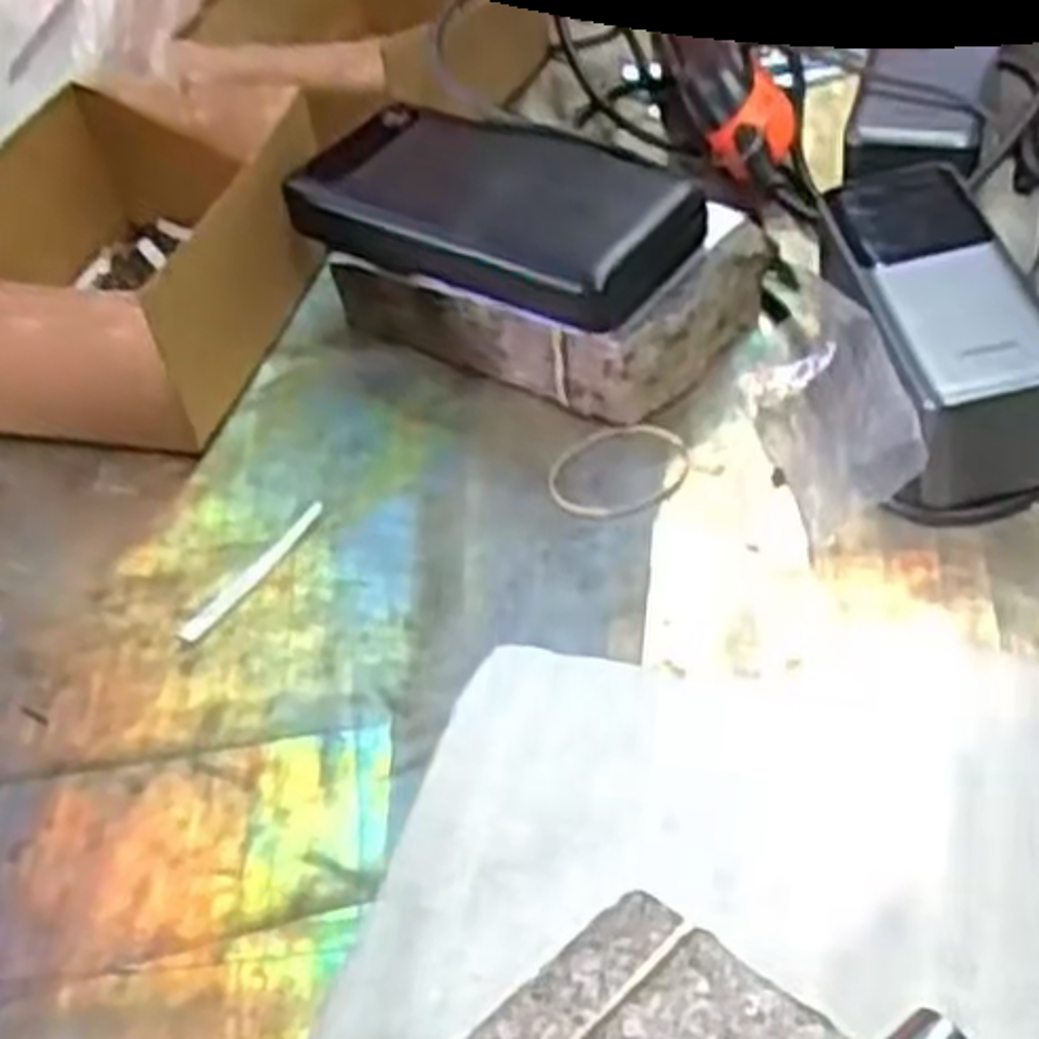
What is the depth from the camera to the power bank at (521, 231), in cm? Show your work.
Edge pixels: (316, 154), (679, 269)
True span parallel to the image plane ≈ 14.3 cm
Apparent span = √((679 − 316)² + (269 − 154)²) = 381 px
Focal length ≈ 1460 px
Depth = focal length × true span ÷ apparent span = 1460 × 14.3 ÷ 381 = 54.8 cm
